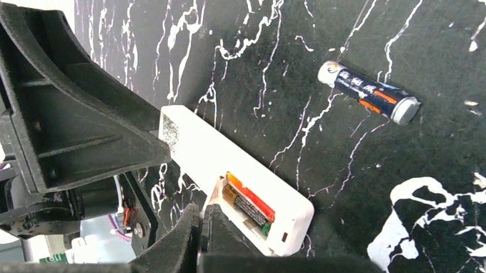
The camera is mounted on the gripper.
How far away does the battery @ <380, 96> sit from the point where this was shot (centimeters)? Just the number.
11.5
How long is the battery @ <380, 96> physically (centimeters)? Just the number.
4.2
